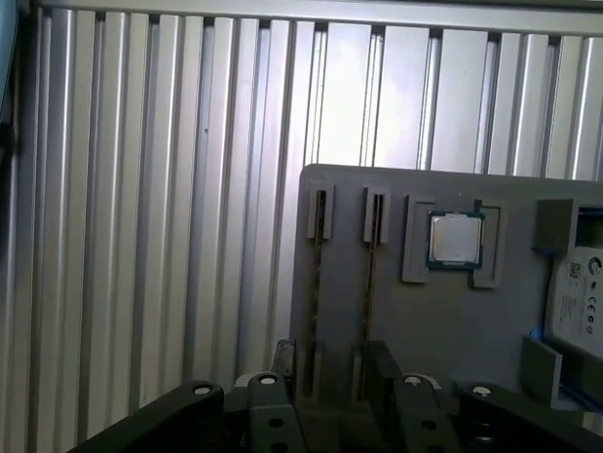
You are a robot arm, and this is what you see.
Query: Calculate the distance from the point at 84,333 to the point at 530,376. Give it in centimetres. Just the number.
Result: 31.3
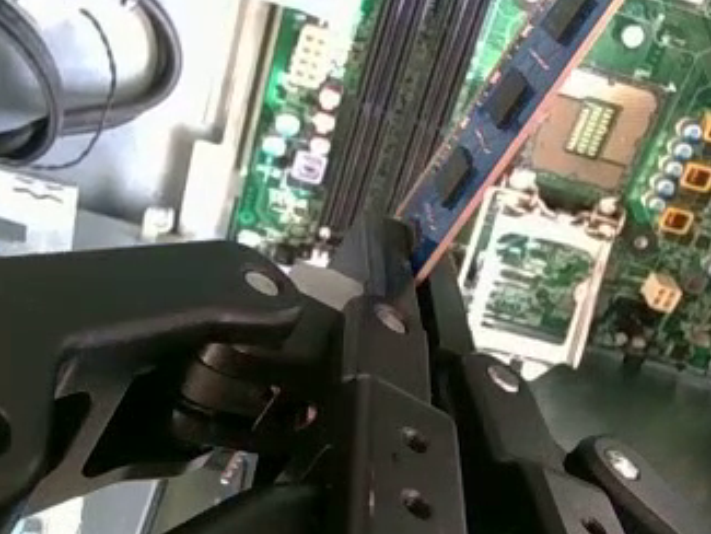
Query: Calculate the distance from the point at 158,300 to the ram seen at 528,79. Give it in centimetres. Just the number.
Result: 7.5
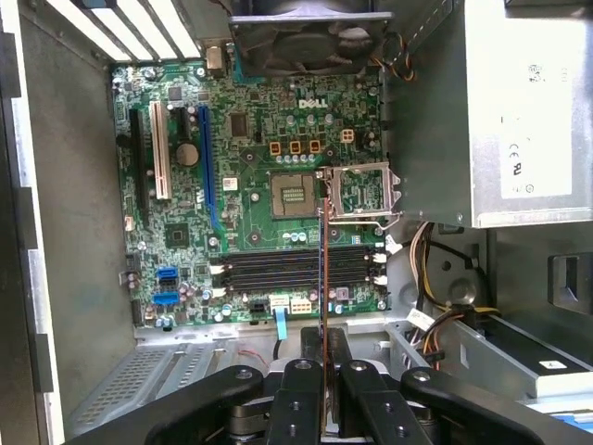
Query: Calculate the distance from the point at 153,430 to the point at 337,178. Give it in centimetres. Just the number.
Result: 28.0
